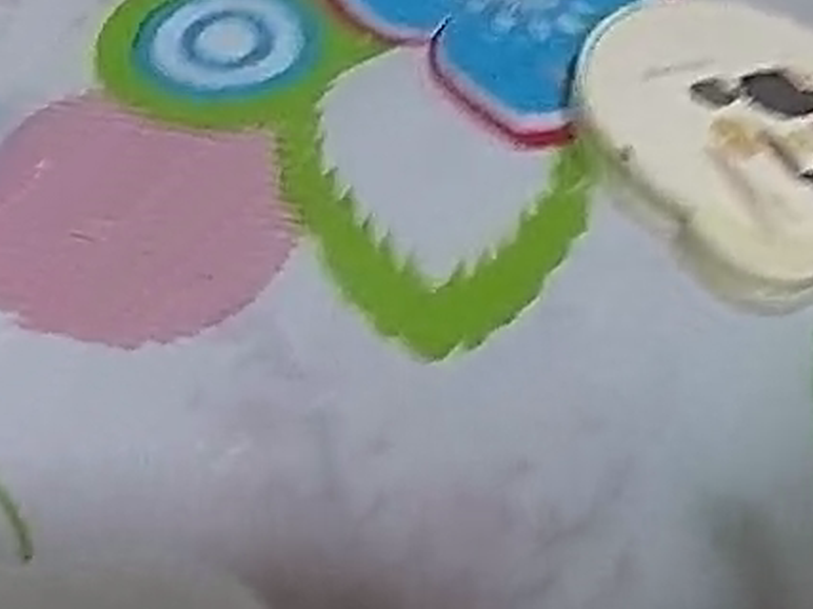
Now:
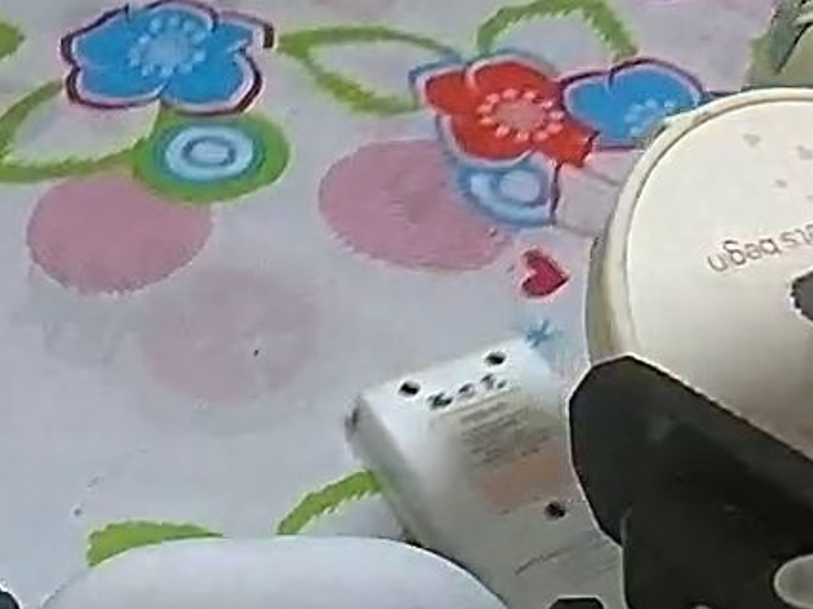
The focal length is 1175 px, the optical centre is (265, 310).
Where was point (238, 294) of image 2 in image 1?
out of view
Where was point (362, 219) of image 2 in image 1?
out of view
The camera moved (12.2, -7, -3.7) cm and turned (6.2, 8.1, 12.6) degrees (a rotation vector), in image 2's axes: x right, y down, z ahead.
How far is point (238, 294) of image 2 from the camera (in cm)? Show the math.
Match in image 1: out of view, so can't triangulate
Estimated depth: about 31.7 cm
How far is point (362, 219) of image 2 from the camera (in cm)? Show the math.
Match in image 1: out of view, so can't triangulate
Estimated depth: about 33.9 cm
